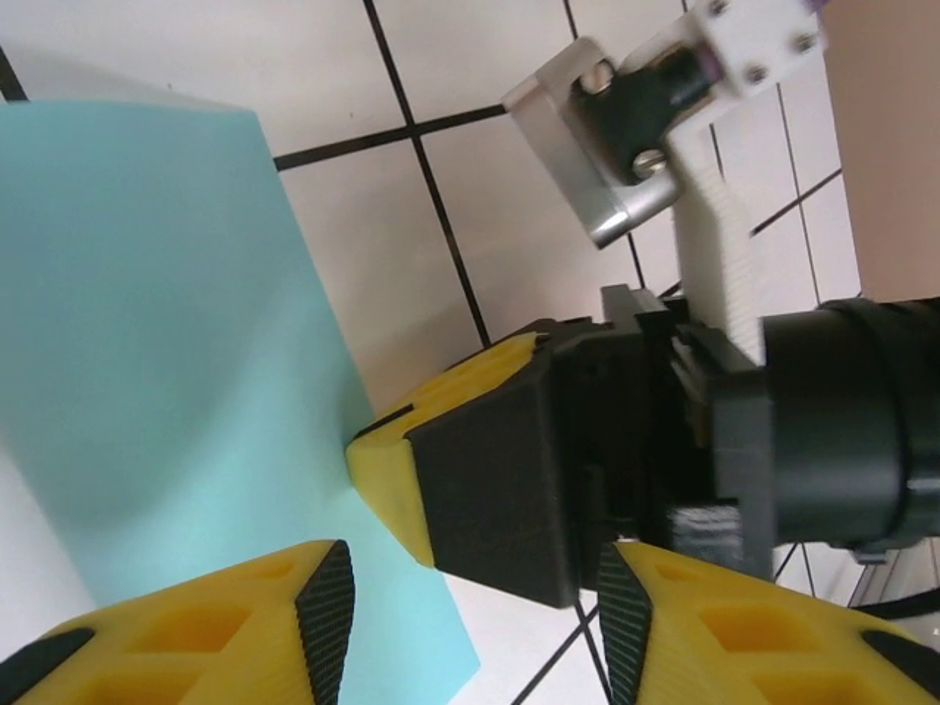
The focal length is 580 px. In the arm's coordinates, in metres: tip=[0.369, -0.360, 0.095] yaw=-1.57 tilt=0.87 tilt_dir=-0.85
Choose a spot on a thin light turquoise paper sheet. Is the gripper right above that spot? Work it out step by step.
Thin light turquoise paper sheet: at (184, 400)
Going straight down, the gripper lands at: (272, 499)
Gap right in the image ≈ -0.023 m
Gap up in the image ≈ 0.027 m
Image right, in the arm's axes = (cos(yaw), sin(yaw)) = (cos(-1.57), sin(-1.57)) = (0.001, -1.000)
Image up, in the arm's axes = (-sin(yaw), cos(yaw)) = (1.000, 0.001)
Move = gap right · image right + gap up · image up = -0.023 · (0.001, -1.000) + 0.027 · (1.000, 0.001) = (0.027, 0.023) m
Target = tip + move = (0.369, -0.360) + (0.027, 0.023) = (0.396, -0.337) m
Distance to move = √(0.027² + 0.023²) = 0.035 m
Lined up (within 0.02 m)? 0.035 ≥ 0.02, so no
